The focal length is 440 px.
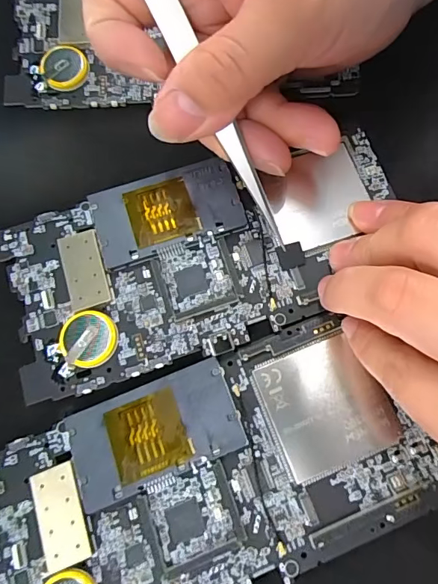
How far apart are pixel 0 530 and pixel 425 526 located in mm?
138

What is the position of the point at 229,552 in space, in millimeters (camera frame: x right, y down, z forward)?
(4, 83, 147)

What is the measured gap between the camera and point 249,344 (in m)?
0.17

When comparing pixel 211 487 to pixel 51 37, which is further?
pixel 51 37

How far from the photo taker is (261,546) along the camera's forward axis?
0.481 ft

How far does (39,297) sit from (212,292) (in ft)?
0.21

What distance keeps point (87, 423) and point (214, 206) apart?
9.1cm

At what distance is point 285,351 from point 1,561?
0.372 feet

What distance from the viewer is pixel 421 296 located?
0.11 m

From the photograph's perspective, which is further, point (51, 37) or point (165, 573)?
point (51, 37)

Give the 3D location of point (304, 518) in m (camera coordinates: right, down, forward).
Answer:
(0.028, 0.074, 0.148)

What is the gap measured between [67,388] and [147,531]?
0.06 m

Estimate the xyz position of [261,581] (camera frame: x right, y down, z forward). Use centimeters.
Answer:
(1.4, 9.0, 14.4)

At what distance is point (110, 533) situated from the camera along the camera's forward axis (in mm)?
152

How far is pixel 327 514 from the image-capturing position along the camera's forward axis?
148mm

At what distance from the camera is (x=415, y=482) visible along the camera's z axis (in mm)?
146

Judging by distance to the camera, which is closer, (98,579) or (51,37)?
(98,579)

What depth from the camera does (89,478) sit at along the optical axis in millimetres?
154

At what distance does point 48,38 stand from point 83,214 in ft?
0.28

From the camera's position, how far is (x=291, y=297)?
0.17 m

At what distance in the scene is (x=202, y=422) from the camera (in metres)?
0.16
